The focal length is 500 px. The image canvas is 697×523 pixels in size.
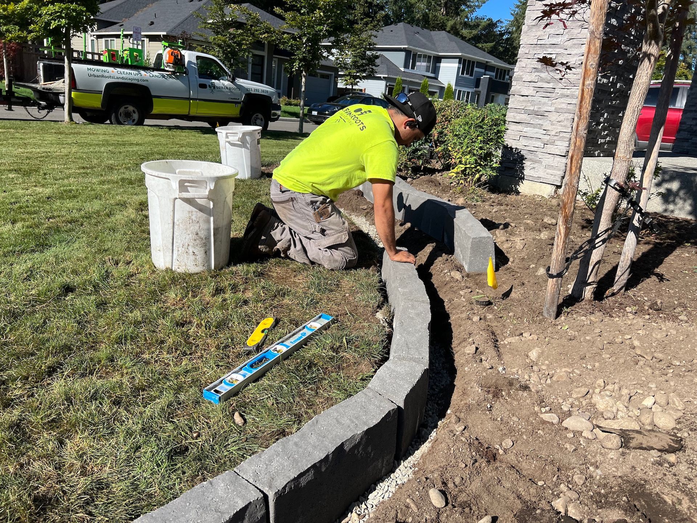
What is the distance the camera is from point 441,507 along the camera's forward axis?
209 centimetres

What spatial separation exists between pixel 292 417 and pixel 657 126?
2790 mm

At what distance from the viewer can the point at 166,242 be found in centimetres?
334

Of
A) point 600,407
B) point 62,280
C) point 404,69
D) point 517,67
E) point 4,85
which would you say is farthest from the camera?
point 404,69

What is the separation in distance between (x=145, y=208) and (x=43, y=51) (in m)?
28.1

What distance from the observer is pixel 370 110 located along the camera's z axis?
3697 millimetres

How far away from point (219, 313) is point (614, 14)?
548 cm

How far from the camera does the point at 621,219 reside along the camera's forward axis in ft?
10.4

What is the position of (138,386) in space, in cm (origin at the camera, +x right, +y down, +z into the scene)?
(-97, 58, 233)

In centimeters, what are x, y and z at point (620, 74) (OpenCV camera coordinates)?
(334, -229, 619)

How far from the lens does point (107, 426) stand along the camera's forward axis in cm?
208

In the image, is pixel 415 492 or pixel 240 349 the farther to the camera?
pixel 240 349

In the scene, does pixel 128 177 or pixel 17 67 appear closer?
pixel 128 177

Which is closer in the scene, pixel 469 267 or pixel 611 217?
pixel 611 217

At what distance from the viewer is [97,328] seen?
273 cm

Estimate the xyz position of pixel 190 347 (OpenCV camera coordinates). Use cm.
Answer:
(-84, 46, 269)

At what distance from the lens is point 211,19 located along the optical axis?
20594mm

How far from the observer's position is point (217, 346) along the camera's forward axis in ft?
8.94

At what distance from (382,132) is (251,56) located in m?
23.5

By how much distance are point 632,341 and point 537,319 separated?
55 cm

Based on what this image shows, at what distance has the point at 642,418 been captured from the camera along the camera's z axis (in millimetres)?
2502

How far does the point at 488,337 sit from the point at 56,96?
12664 millimetres

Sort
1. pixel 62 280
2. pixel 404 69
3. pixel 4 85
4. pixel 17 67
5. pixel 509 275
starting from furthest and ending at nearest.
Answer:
pixel 404 69 > pixel 17 67 > pixel 4 85 > pixel 509 275 > pixel 62 280
